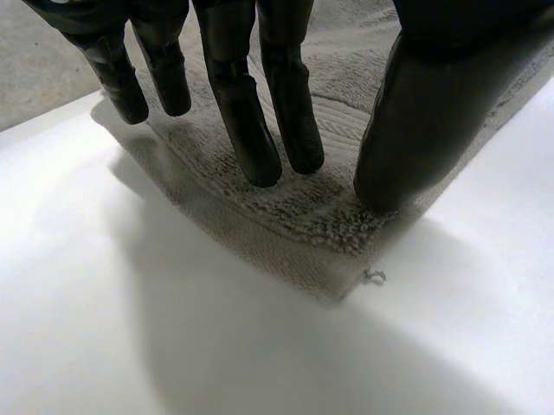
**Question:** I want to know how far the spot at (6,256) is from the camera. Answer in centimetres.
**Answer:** 17 centimetres.

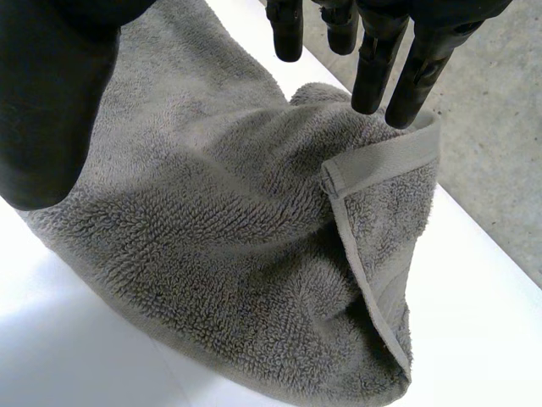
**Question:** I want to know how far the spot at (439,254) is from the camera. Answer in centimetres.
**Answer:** 40 centimetres.

